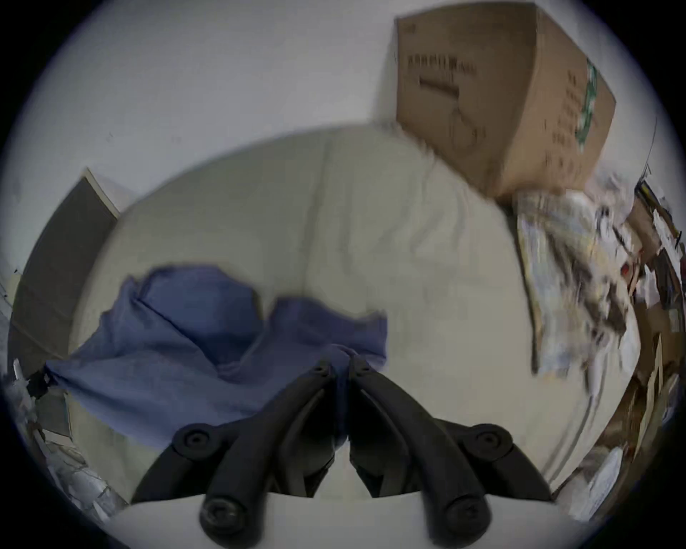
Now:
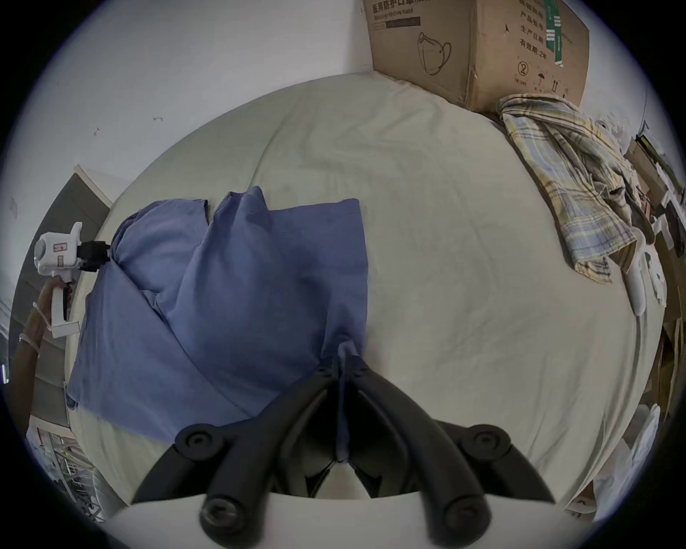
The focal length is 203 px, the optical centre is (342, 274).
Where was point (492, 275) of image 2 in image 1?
[472, 398]
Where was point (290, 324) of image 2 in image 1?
hidden
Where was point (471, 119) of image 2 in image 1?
[489, 223]
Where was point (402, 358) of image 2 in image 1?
hidden
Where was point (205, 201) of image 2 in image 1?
[251, 290]
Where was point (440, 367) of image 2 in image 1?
hidden
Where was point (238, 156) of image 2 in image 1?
[273, 236]
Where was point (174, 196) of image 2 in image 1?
[204, 261]
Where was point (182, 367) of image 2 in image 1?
hidden
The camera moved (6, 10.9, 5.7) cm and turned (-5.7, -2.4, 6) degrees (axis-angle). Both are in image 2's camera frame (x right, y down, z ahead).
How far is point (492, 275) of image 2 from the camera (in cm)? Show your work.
Match in image 1: (472, 398)
Lens distortion: too large to triangulate
Estimated depth ≈ 12.5 cm
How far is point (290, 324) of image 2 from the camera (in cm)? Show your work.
Match in image 1: hidden, so can't triangulate
Estimated depth ≈ 13.3 cm
